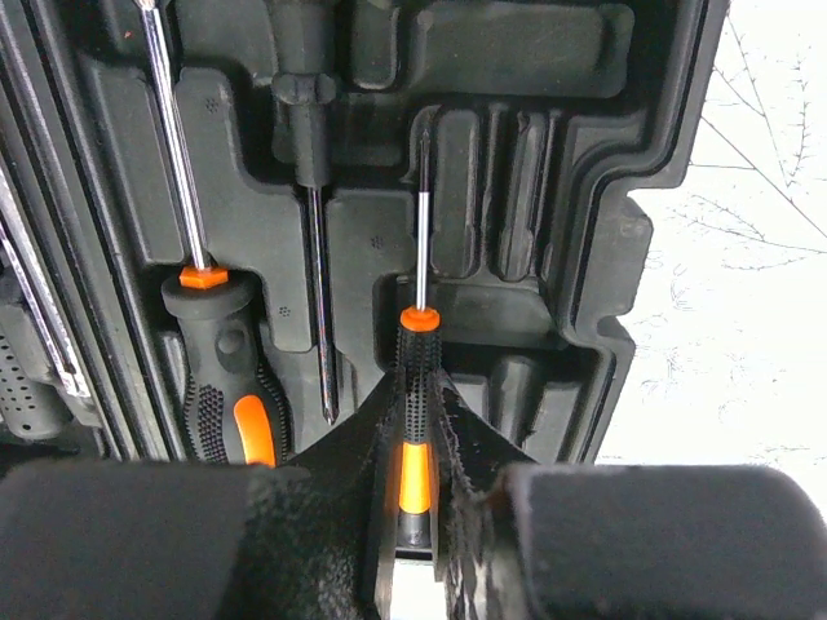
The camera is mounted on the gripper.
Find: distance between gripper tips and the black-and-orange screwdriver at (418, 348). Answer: 0.012m
